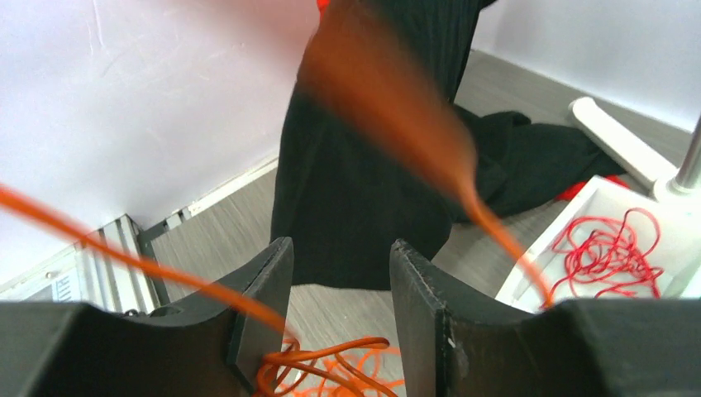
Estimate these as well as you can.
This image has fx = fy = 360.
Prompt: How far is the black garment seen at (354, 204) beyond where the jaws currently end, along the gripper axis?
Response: 0.085 metres

